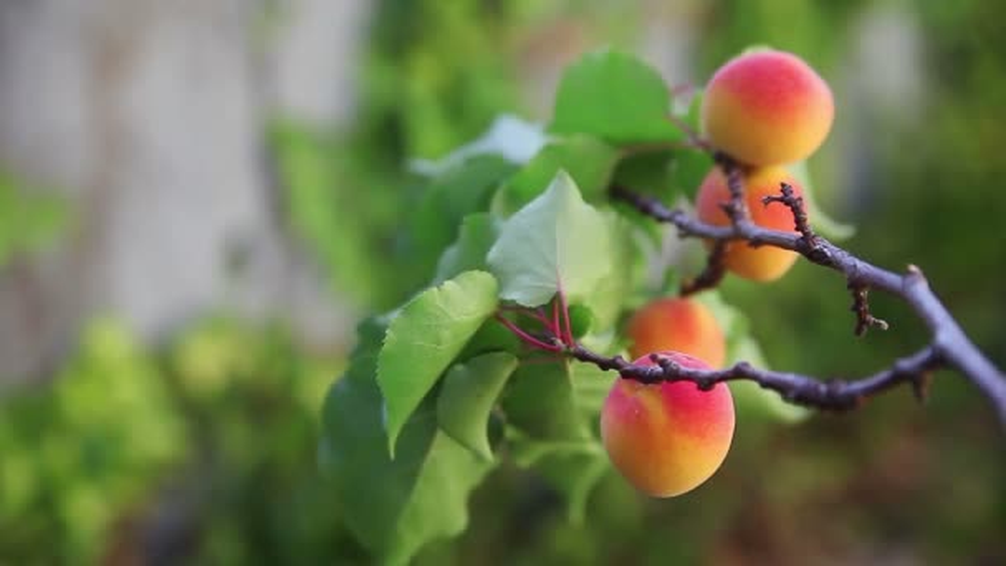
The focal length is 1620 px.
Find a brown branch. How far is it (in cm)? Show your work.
Position in the image: (781, 379)
Edges: (566, 353), (927, 383)
Size in the image = sqrt((927 - 566)^2 + (383 - 353)^2) = 362 px
Physical size ≈ 10.2 cm
Depth = focal length * physical size / size in the image = 1620 * 10.2 / 362 = 45.6 cm
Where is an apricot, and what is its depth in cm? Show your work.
Position in the image: (667, 431)
Edges: (603, 441), (733, 419)
Size in the image = sqrt((733 - 603)^2 + (441 - 419)^2) = 132 px
Physical size ≈ 4.2 cm
Depth = focal length * physical size / size in the image = 1620 * 4.2 / 132 = 51.5 cm
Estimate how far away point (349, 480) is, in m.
0.614
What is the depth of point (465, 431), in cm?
56.7
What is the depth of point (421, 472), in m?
0.607
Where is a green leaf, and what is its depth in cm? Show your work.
Position in the image: (429, 341)
Edges: (388, 447), (477, 272)
Size in the image = sqrt((477 - 388)^2 + (447 - 272)^2) = 196 px
Physical size ≈ 6.6 cm
Depth = focal length * physical size / size in the image = 1620 * 6.6 / 196 = 54.6 cm
